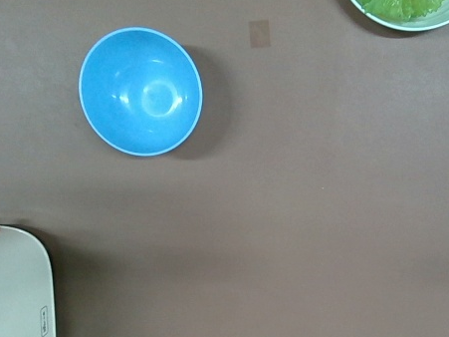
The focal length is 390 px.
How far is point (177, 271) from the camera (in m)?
0.529
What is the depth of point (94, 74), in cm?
43.5
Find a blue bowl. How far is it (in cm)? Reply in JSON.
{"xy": [139, 79], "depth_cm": 46.8}
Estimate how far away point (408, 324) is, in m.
0.549
